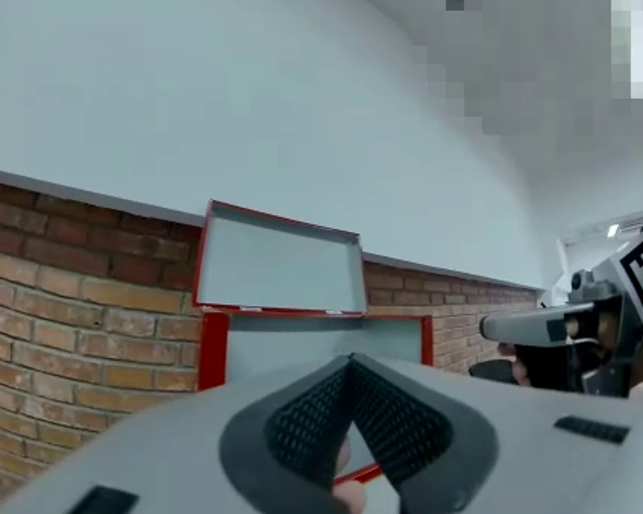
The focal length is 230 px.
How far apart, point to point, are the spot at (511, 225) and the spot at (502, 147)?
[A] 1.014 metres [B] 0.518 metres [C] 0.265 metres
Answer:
A
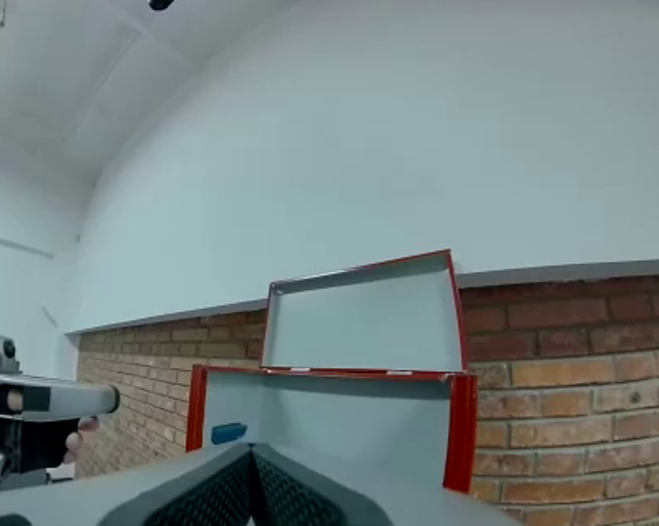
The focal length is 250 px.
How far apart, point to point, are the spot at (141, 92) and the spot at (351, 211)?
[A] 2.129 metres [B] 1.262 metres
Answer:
A
